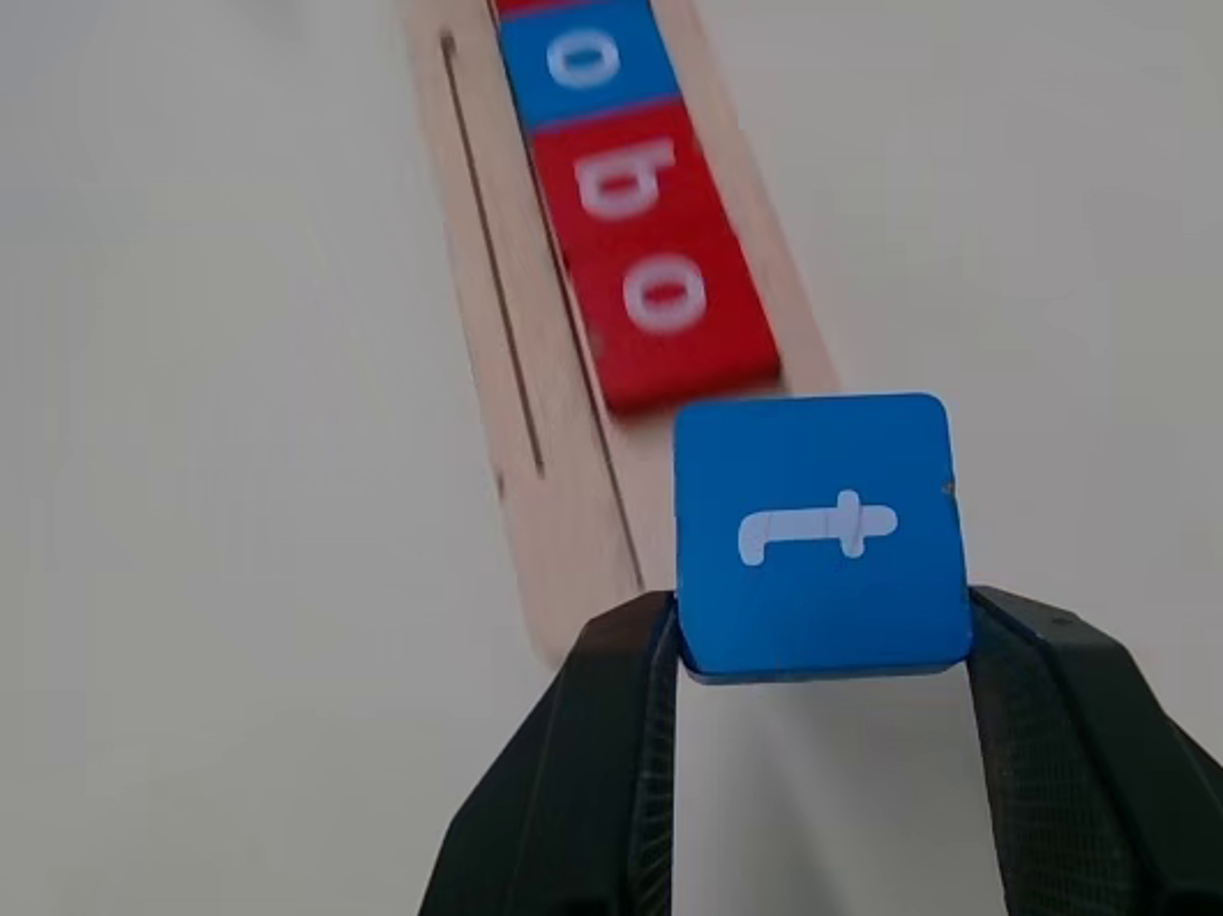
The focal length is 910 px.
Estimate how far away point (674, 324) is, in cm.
16.3
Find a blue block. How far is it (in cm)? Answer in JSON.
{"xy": [818, 513], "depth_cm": 9.6}
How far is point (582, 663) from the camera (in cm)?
7.9
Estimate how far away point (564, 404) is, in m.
0.172
